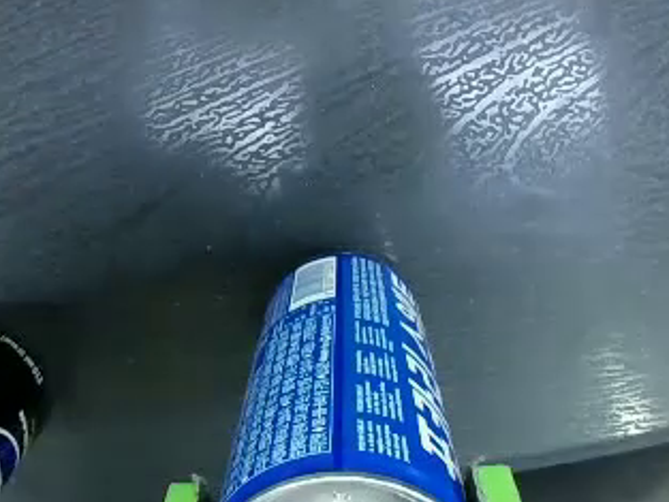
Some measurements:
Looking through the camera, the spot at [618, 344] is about 291 mm away.
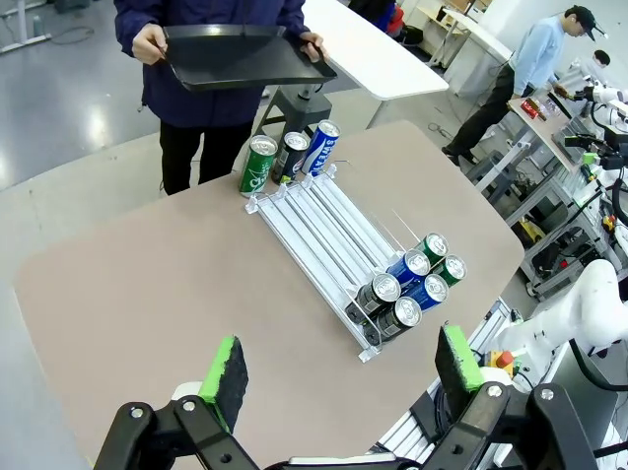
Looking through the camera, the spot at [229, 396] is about 115 mm away.
